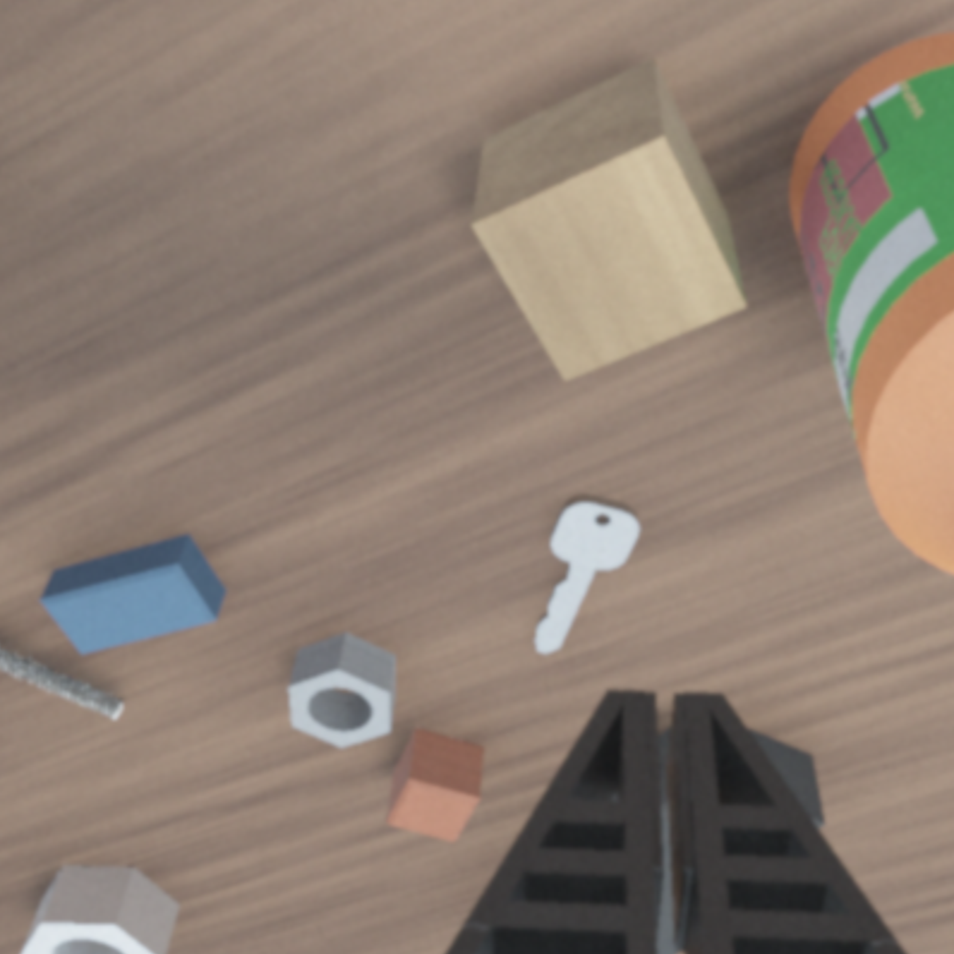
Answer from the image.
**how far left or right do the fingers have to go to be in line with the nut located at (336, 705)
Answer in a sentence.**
Laterally, the nut located at (336, 705) lies away from the gripper tips by 7.3 cm left.

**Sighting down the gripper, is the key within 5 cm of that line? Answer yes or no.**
no

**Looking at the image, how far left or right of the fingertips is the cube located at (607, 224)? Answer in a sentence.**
The lateral shift required before the jaws line up with the cube located at (607, 224) is 0.6 cm left.

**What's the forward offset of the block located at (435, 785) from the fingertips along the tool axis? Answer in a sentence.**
Moving straight along its axis, the tool tip reaches the level of the block located at (435, 785) after 12.2 cm.

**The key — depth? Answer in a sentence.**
In this image, the depth of the key is roughly 31.2 cm.

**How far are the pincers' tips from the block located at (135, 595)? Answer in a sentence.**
The straight-line distance between the gripper tips and the block located at (135, 595) is 20.0 cm.

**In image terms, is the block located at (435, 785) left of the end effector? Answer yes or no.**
yes

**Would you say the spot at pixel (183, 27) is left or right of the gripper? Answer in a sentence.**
In the photo, the spot at pixel (183, 27) is found to the left of the gripper.

